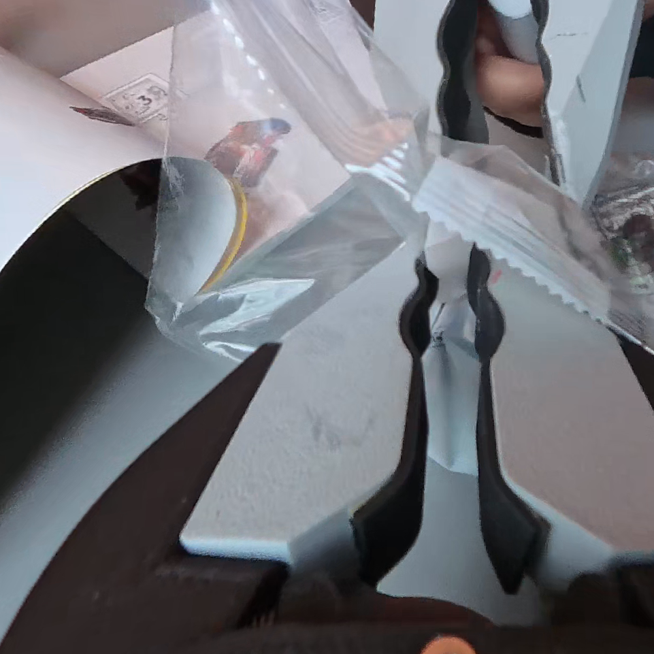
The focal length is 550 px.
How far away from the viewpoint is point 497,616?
164 millimetres

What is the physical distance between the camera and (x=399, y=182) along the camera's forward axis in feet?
0.35

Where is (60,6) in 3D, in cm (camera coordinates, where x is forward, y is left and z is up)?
(42.1, 17.7, 22.6)

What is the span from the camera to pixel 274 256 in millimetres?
256

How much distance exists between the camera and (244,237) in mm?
257

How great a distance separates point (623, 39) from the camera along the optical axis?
109 millimetres

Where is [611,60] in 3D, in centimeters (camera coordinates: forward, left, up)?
(10.9, -6.4, 6.1)

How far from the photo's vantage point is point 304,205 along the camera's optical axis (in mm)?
269

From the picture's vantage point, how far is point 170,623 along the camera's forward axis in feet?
0.21

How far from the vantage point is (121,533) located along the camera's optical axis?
75 millimetres

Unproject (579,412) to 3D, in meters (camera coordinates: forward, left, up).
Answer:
(0.076, -0.038, -0.013)

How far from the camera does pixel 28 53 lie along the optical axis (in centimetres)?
38.7
